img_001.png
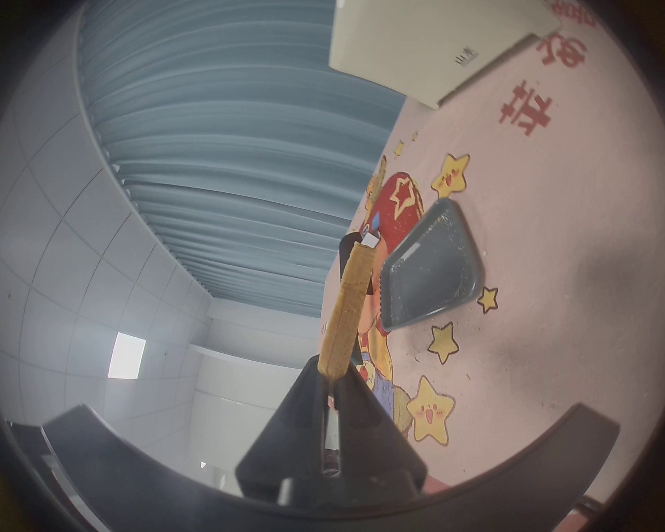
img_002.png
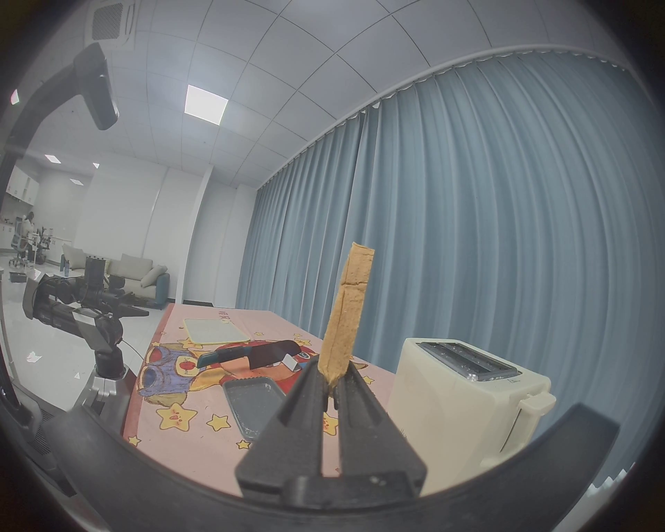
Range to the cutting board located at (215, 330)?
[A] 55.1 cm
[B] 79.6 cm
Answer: A
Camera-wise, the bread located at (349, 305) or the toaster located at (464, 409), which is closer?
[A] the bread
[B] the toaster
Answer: A
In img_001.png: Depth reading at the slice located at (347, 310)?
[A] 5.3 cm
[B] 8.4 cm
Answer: B
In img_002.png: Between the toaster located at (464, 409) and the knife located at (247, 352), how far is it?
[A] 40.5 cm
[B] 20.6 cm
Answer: A
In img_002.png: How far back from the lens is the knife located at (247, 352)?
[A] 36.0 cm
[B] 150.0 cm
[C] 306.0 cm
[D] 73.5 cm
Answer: A
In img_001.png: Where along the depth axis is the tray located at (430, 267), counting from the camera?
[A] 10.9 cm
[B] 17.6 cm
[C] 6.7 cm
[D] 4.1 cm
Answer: B
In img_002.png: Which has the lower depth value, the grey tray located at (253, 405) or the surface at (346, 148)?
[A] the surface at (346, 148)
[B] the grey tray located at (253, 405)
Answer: B
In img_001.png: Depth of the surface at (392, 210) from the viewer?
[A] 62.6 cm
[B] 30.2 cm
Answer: B
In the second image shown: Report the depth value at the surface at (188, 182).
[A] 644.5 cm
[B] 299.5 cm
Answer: B
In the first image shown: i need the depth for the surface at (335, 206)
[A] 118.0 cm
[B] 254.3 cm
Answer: A
